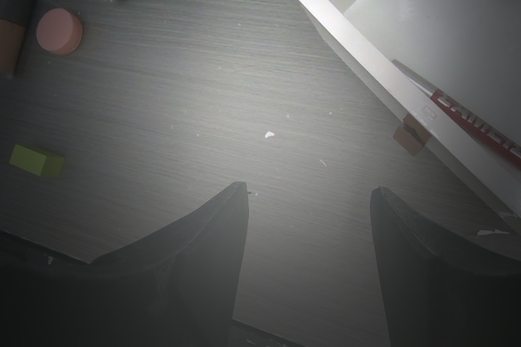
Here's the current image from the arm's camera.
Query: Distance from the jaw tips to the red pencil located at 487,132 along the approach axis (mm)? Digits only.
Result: 86
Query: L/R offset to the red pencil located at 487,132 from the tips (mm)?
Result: 119 right
